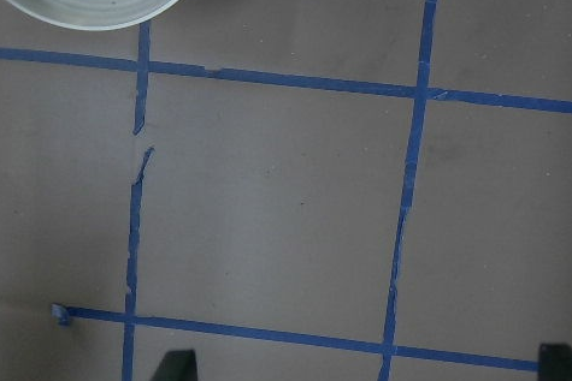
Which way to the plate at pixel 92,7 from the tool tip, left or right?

left

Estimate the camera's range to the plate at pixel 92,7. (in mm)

417

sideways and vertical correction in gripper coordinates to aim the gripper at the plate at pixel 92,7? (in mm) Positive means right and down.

-186, -146

